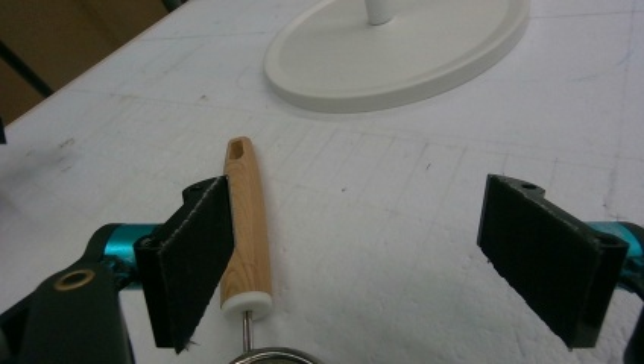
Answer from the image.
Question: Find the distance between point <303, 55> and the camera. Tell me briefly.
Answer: Around 26.8 cm.

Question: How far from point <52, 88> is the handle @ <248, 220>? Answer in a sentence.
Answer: The distance is about 195.8 cm.

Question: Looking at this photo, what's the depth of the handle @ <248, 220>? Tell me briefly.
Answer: Depth: 15.7 cm.

